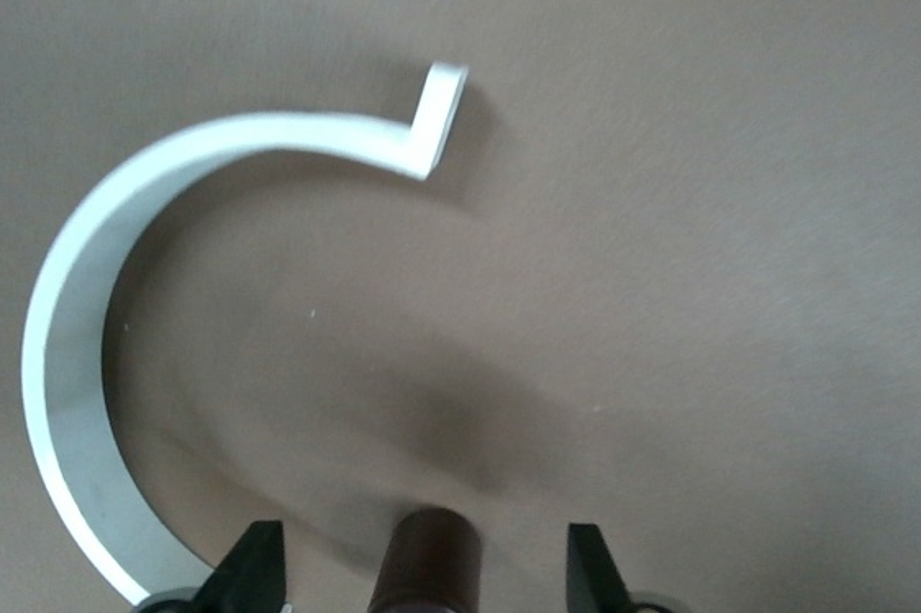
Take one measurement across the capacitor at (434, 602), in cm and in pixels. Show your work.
Physical size ≈ 2.7 cm
Edges: (370, 600), (477, 604)
Apparent size = √((477 − 370)² + (604 − 600)²) = 107 px
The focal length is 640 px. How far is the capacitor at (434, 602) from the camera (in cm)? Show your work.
Depth = focal length × physical size / apparent size = 640 × 2.7 / 107 = 16.1 cm
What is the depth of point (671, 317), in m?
0.17
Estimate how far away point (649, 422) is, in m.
0.18
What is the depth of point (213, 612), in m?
0.12
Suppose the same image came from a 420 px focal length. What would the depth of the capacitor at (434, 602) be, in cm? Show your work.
Depth = focal length × physical size / apparent size = 420 × 2.7 / 107 = 10.6 cm
